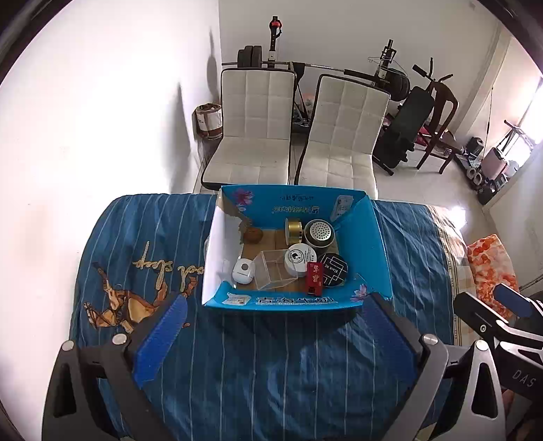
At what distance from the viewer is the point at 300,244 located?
47.0cm

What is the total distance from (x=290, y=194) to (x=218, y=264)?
0.215 meters

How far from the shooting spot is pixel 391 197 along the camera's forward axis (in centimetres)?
156.6

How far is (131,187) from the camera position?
0.688 m

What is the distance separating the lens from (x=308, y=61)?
1613 millimetres

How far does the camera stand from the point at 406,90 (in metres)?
1.380

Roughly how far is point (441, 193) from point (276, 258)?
82.98 inches

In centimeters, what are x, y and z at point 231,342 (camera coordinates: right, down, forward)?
(-8.4, 25.1, 38.8)

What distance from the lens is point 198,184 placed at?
147.5 centimetres

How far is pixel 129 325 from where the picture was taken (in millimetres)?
371

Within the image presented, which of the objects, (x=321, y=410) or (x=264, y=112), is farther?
(x=264, y=112)

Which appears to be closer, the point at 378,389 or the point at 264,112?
the point at 378,389

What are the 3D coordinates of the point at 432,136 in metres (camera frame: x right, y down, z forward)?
(1.577, -0.849, 1.556)

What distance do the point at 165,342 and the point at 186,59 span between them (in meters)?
1.434

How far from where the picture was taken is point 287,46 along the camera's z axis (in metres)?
1.502

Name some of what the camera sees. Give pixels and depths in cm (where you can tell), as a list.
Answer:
- metal strainer cup (320, 232): 46.2 cm
- blue striped bedspread (258, 370): 35.9 cm
- red box (315, 277): 42.4 cm
- black round tin (334, 270): 44.5 cm
- clear plastic cube (273, 269)
- white tin (300, 259): 45.3 cm

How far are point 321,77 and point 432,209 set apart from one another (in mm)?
827

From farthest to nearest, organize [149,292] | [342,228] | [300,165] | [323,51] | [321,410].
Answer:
1. [323,51]
2. [300,165]
3. [342,228]
4. [149,292]
5. [321,410]
